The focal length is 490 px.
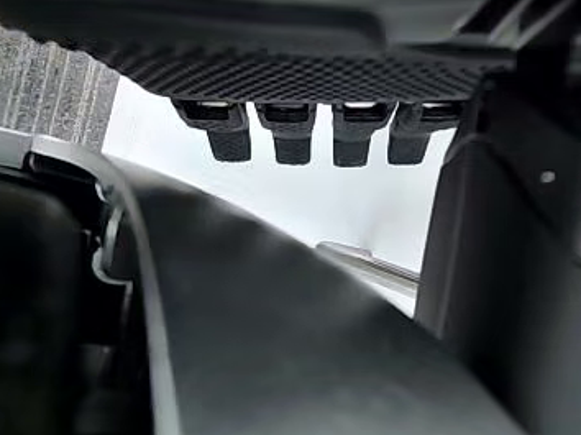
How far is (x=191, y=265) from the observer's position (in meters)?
0.06

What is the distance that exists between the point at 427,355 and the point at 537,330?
1.3 centimetres

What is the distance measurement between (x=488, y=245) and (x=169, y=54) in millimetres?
52

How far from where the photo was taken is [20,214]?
83mm

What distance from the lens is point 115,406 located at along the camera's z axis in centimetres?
6.4

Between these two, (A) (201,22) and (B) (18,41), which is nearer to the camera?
(A) (201,22)

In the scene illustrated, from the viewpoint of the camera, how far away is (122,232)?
0.257ft

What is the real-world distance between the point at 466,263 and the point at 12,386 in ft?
0.20

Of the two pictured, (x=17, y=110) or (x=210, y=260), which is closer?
(x=210, y=260)

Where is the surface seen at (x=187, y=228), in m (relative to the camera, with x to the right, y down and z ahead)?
(-0.014, 0.002, 0.070)

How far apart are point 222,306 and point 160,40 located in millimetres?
36

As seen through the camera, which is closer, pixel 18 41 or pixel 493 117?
pixel 493 117

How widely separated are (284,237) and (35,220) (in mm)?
42

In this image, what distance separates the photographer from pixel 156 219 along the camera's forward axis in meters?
0.07

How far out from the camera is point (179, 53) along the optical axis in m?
0.07

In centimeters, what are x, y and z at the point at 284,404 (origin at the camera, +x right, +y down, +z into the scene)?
(0.0, 1.8, 4.6)

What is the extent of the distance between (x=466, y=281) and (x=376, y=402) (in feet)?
0.08

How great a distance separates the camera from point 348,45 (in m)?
0.06

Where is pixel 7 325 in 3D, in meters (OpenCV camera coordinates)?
(-0.038, 0.015, 0.070)

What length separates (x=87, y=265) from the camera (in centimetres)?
8.1

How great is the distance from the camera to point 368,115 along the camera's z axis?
0.394ft
